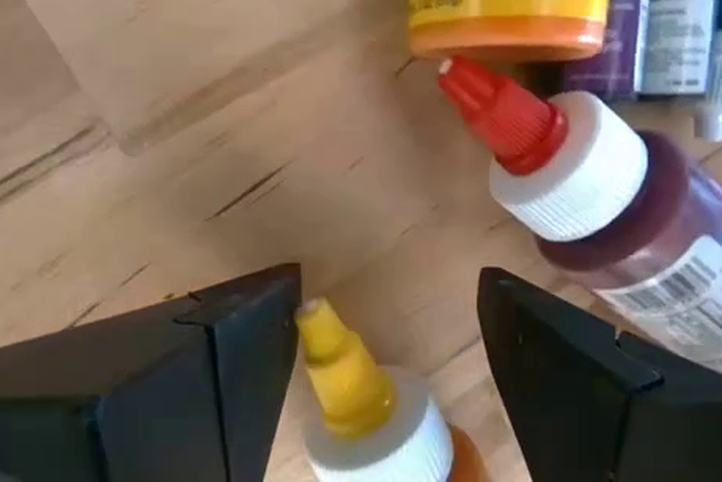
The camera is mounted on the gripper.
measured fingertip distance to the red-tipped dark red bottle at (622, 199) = 5 centimetres
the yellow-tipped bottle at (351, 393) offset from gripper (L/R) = Left by 1 centimetre
